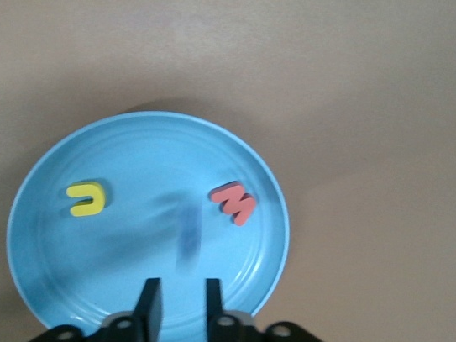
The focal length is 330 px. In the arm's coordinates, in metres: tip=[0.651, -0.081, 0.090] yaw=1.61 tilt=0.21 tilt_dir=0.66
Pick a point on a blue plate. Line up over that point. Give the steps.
Blue plate: pixel (80, 269)
Going straight down, the gripper lands at: (174, 220)
Offset right in the picture ~ -0.073 m
Offset up in the picture ~ -0.035 m
Picture right, in the arm's axes = (cos(yaw), sin(yaw)) = (cos(1.61), sin(1.61)) = (-0.039, 0.999)
Picture up, in the arm's axes = (-sin(yaw), cos(yaw)) = (-0.999, -0.039)
Move = offset right * picture right + offset up * picture up = -0.073 * (-0.039, 0.999) + (-0.035) * (-0.999, -0.039) = (0.038, -0.072) m
New position = tip + move = (0.651, -0.081) + (0.038, -0.072) = (0.689, -0.153) m
Length of the move = sqrt(0.038**2 + (-0.072)**2) = 0.081 m
Lined up already (within 0.02 m)? 0.081 >= 0.02, so no
